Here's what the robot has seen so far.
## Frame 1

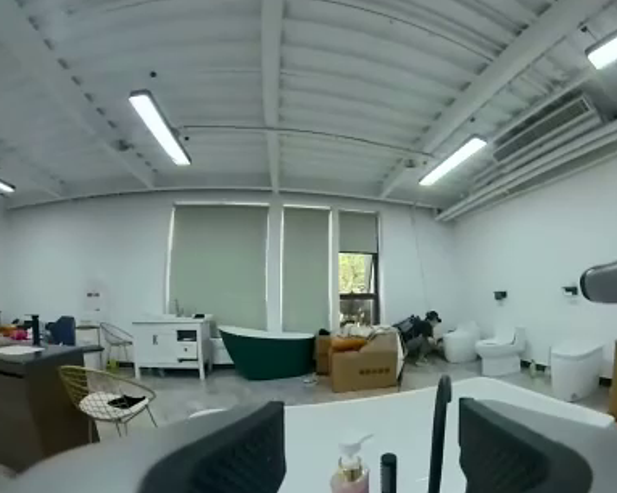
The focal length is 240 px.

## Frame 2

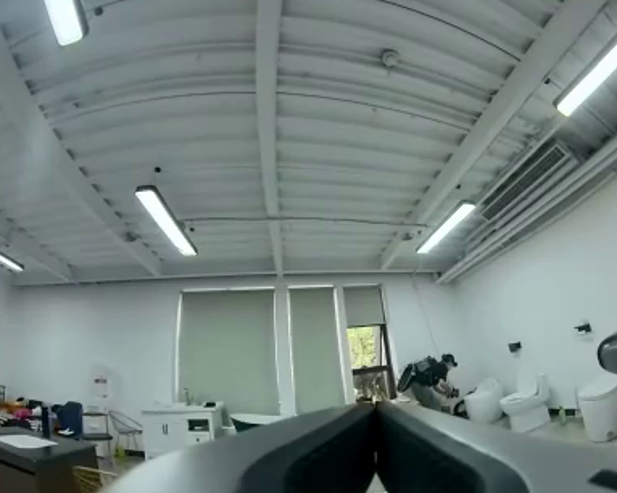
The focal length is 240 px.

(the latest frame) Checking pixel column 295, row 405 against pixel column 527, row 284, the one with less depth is pixel column 527, row 284.
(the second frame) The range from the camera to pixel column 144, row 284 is 3.80 metres.
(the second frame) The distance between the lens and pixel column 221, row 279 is 3.97 metres.
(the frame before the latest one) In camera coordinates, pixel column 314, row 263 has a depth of 3.92 metres.
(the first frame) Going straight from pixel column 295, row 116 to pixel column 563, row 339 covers 3.90 metres.
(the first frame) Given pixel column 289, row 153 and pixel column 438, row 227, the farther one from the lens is pixel column 438, row 227.
